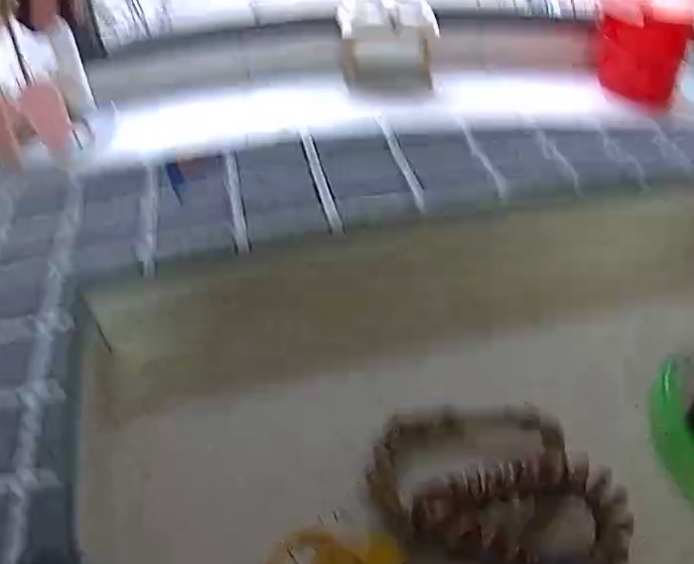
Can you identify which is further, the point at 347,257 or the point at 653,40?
the point at 653,40

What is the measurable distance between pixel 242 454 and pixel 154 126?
1636mm

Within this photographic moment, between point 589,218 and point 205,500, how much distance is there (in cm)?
17.9

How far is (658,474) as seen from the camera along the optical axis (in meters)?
0.167

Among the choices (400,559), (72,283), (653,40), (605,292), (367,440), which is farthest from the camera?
(653,40)

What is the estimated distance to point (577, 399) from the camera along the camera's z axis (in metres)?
0.192

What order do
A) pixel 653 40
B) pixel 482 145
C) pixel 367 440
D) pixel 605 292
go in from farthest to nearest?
pixel 653 40
pixel 482 145
pixel 605 292
pixel 367 440

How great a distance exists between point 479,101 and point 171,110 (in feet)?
2.909

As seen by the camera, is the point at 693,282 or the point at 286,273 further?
the point at 693,282

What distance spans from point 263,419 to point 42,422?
83mm

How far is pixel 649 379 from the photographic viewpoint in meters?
0.197

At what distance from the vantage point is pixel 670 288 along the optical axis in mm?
235

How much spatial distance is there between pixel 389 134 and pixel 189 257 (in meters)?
0.165

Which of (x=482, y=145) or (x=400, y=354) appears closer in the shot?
(x=400, y=354)

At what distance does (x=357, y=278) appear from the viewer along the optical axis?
21.8 centimetres

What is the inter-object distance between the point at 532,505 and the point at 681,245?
0.159 meters

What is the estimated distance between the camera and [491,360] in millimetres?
206

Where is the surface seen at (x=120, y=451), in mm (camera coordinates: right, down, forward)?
(-73, 53, 181)

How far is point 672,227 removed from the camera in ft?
0.798

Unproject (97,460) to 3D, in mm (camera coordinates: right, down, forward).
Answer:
(-74, 51, 164)

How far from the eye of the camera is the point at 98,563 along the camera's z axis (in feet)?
0.446

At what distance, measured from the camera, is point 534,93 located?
173.2cm

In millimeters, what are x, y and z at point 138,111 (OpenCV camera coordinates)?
(-621, -537, 1749)
